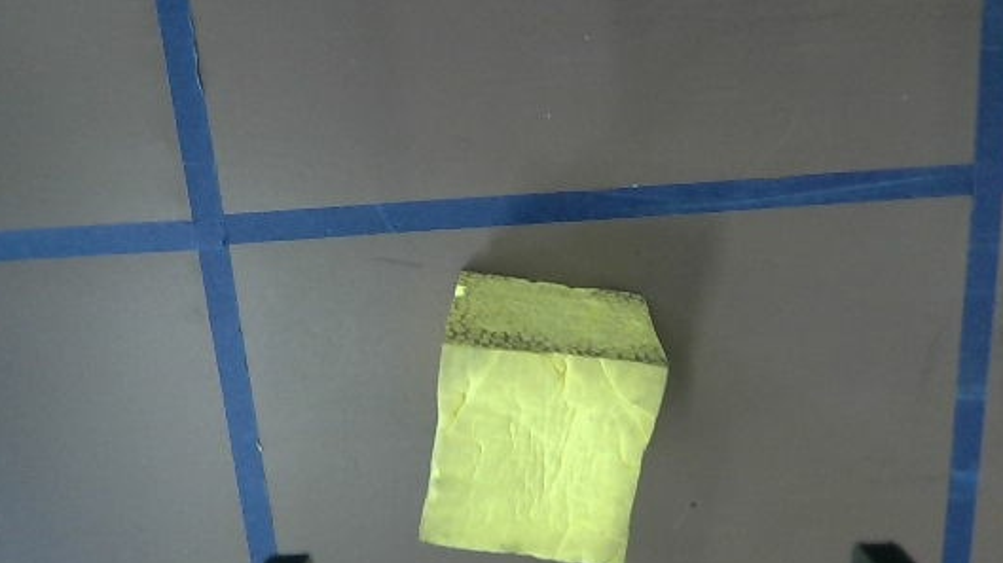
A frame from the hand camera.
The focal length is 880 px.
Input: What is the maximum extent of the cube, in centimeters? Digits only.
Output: 8.2
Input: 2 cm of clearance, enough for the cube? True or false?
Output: false
